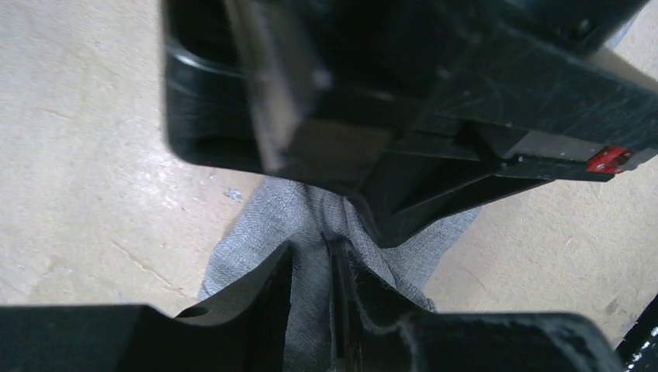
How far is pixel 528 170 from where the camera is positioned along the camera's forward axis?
62 millimetres

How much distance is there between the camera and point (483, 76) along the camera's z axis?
0.034 metres

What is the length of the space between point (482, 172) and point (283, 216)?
9.1cm

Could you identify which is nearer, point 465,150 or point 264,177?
point 465,150

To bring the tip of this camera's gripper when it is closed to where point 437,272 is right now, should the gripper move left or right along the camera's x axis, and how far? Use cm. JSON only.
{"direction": "right", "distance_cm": 6.0}

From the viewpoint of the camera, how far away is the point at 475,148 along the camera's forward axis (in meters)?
0.061

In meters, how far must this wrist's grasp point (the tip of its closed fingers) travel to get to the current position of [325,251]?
0.008

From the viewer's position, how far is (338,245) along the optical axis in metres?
0.142

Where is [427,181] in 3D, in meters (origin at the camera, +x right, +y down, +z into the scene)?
(0.028, -0.002, 0.101)

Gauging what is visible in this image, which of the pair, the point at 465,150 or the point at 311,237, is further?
the point at 311,237

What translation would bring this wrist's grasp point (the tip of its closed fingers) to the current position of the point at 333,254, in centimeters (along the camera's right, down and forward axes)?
(0.7, 0.2, -0.9)

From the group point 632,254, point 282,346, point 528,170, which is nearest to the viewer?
point 528,170

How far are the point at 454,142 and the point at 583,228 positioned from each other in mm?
152

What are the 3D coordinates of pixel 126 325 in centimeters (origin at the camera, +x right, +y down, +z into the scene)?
(-2.1, 1.4, 3.3)

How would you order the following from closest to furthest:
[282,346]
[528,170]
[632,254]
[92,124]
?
1. [528,170]
2. [282,346]
3. [92,124]
4. [632,254]

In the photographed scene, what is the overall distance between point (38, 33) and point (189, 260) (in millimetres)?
115

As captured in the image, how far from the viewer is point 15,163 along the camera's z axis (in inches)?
5.86

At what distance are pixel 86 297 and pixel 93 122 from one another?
0.292ft

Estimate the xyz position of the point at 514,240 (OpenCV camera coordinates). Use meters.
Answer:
(0.092, 0.026, 0.168)

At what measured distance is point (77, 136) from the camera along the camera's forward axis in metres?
0.147

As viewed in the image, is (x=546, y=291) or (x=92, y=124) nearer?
(x=92, y=124)

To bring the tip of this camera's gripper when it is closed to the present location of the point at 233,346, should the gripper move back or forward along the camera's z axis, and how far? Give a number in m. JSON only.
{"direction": "back", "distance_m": 0.093}

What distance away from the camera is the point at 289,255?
13.2 centimetres

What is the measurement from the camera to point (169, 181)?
0.153m

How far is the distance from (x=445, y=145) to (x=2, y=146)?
188 millimetres

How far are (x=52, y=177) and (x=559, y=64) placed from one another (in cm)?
19.2

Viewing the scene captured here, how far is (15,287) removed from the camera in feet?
0.536
